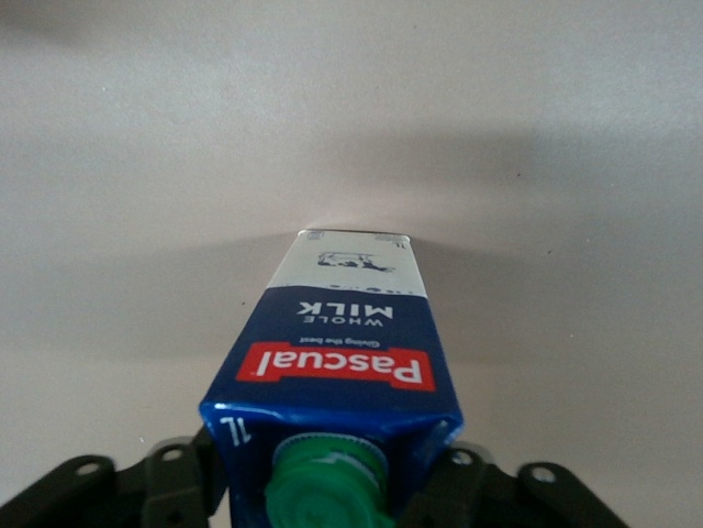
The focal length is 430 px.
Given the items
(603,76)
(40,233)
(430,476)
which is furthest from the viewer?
(40,233)

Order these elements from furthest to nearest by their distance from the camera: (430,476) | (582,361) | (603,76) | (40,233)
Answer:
(582,361), (40,233), (603,76), (430,476)

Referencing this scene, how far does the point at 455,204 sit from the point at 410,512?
0.729ft

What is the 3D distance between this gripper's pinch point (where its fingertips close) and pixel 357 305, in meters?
0.050

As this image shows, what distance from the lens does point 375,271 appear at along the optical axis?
218mm

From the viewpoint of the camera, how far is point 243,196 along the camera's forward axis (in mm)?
281

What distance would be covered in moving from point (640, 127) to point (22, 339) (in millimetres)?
456

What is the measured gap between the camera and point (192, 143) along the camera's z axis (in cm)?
27.0

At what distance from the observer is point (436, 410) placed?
11.7cm

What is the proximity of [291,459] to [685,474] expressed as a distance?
398 millimetres

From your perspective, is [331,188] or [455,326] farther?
[455,326]

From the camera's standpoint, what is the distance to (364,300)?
179mm

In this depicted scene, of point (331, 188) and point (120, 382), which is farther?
point (120, 382)

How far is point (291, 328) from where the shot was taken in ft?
0.498

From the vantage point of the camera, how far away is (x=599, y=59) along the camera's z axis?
25.2cm

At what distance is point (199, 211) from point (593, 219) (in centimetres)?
26.4

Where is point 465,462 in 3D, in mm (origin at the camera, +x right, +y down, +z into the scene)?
(29, 51, 111)

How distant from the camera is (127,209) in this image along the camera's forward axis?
0.285m

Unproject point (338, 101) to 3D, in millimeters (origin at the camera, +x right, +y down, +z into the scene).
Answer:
(-10, -103, 261)

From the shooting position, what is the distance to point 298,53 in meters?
0.252

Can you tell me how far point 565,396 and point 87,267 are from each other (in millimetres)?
368

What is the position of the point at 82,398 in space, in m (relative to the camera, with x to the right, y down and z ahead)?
(-0.216, 0.103, 0.335)

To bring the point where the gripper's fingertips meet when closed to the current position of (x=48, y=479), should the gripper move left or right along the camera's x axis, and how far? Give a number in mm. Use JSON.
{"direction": "left", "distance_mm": 63}

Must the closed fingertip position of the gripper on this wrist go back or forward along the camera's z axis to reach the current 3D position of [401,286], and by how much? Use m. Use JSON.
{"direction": "forward", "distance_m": 0.037}

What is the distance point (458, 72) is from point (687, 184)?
0.550 ft

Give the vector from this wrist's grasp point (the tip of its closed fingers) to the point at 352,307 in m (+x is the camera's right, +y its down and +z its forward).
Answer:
(0.009, -0.047, 0.008)
